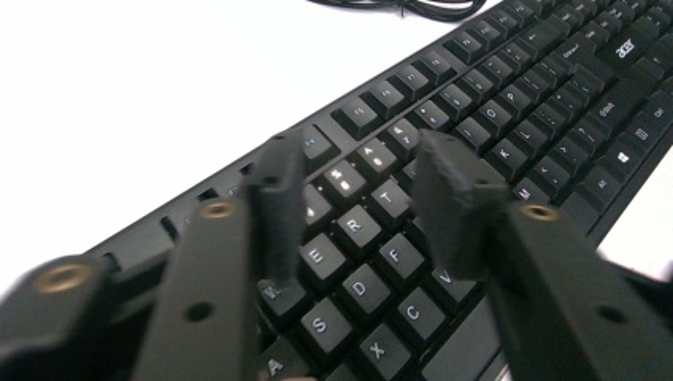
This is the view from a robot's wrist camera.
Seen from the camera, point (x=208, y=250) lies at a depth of 2.7 inches.
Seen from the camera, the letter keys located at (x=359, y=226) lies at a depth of 5.2 inches.
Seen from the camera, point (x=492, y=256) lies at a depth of 3.1 inches.
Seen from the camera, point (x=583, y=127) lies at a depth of 6.9 inches.
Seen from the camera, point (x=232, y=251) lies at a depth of 2.7 inches.
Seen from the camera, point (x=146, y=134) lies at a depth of 6.4 inches.
